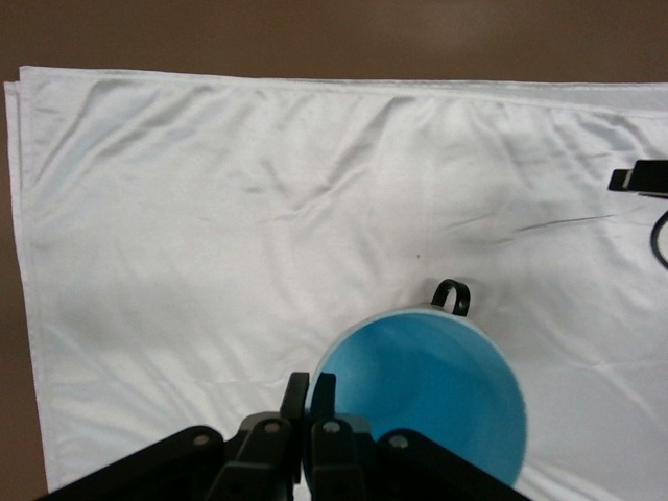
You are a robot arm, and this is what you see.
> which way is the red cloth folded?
The cloth is white, not red.
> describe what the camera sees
A black gripper is at the rim of a round container with a blue interior and a small black handle, on a wrinkled white cloth over a brown surface, with part of a black object at the right edge.
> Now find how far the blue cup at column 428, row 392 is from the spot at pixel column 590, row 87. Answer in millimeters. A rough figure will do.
490 mm.
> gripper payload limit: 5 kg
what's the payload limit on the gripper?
5 kg
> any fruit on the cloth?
No, none in view.
